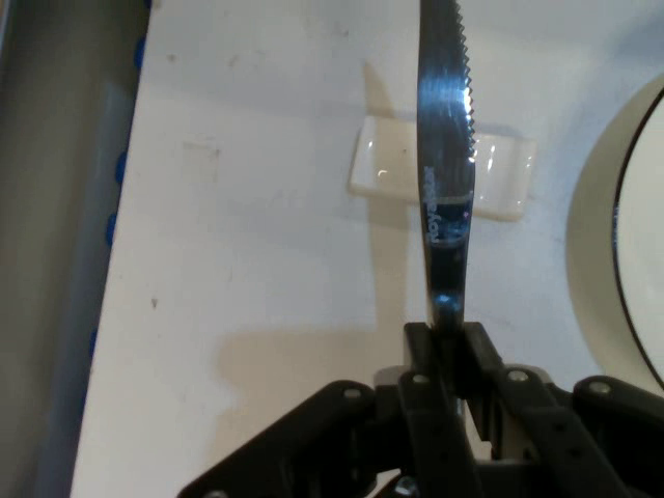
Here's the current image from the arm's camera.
nearest pick (the surface at (351, 108), the surface at (572, 476)) ... surface at (572, 476)
nearest pick (the surface at (440, 383), the surface at (182, 302)) ... surface at (440, 383)
nearest pick (the surface at (635, 356), the surface at (7, 377)) ... surface at (635, 356)
the surface at (309, 87) camera range (inches) ... 11.3
